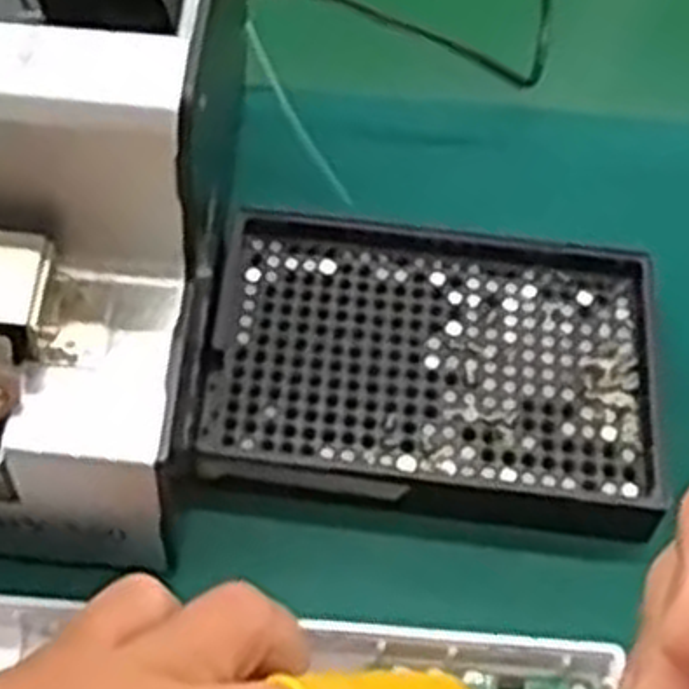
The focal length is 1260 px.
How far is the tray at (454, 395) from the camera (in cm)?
39.8
